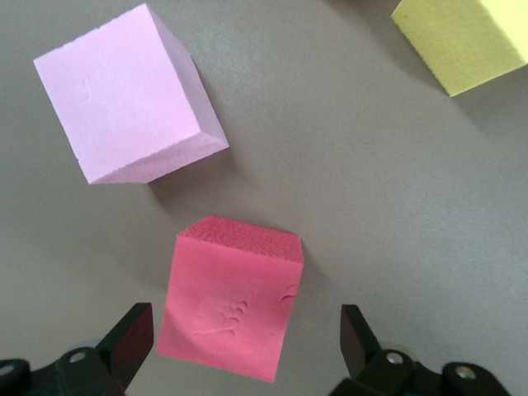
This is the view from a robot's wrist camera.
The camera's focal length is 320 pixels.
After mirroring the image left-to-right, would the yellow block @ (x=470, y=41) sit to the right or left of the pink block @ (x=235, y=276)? left
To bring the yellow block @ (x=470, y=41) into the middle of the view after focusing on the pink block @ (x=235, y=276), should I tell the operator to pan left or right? right
